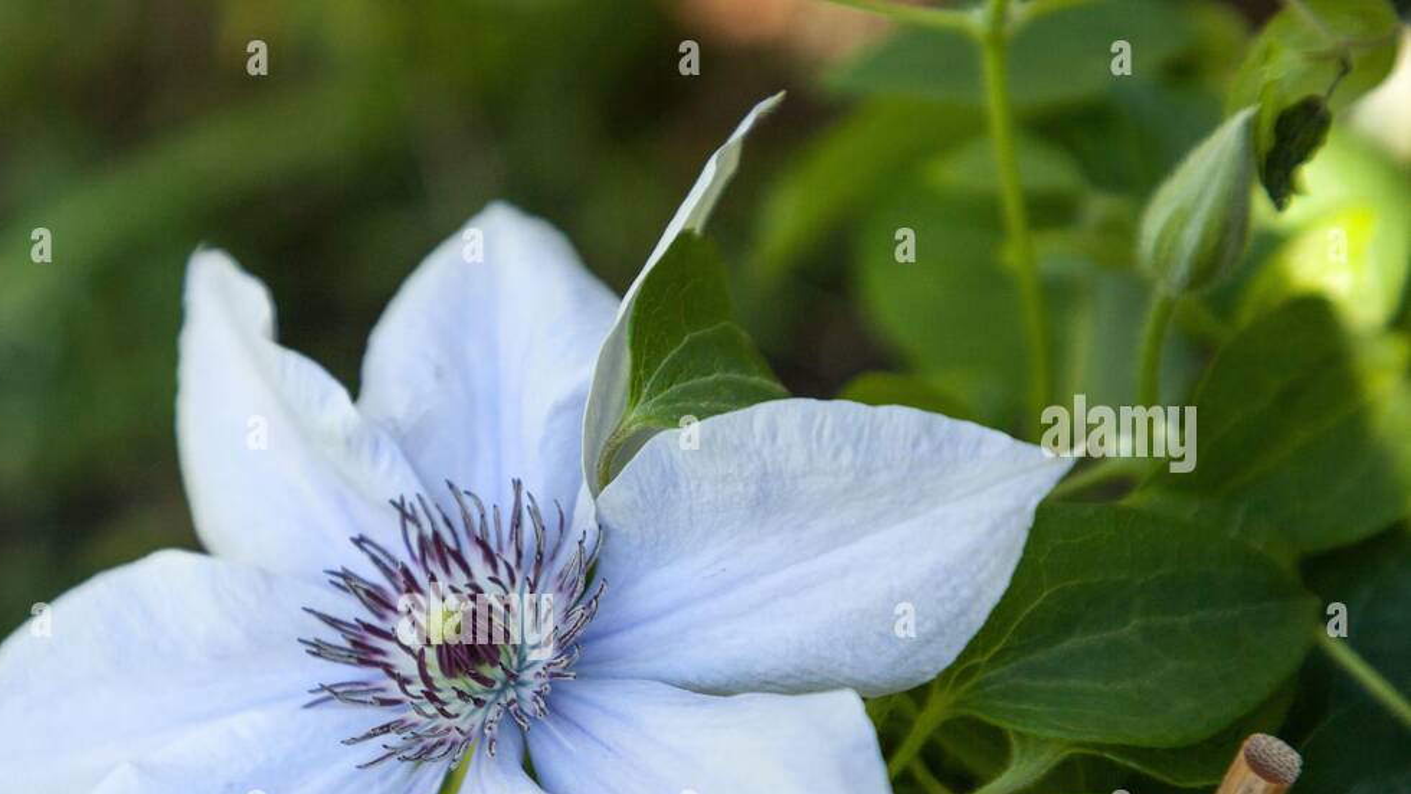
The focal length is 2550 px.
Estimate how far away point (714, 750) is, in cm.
31.1
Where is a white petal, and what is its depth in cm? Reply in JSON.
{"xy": [809, 546], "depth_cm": 31.5}
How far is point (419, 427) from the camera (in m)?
0.367
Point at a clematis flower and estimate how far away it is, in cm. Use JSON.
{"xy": [560, 722], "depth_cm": 34.1}
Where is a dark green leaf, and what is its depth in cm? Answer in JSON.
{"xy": [1130, 630], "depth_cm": 32.1}
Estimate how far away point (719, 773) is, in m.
0.308
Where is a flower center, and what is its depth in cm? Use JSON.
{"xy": [458, 623], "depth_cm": 34.9}
